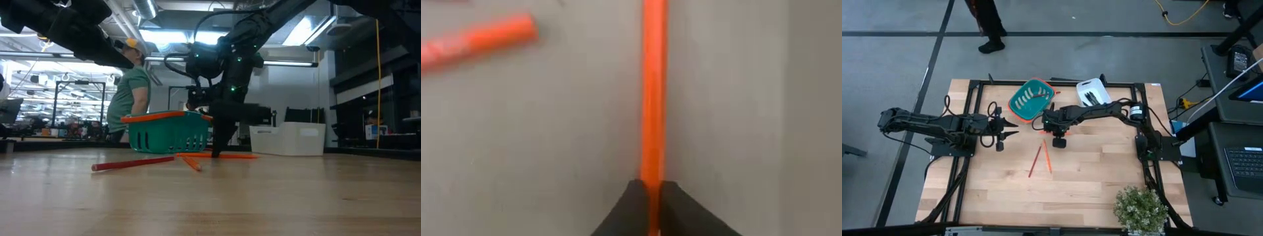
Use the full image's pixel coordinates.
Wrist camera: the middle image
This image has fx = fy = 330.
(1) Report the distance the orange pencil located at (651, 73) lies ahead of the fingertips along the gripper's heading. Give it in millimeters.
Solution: 7 millimeters along the approach axis.
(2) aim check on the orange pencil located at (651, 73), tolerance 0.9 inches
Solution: No
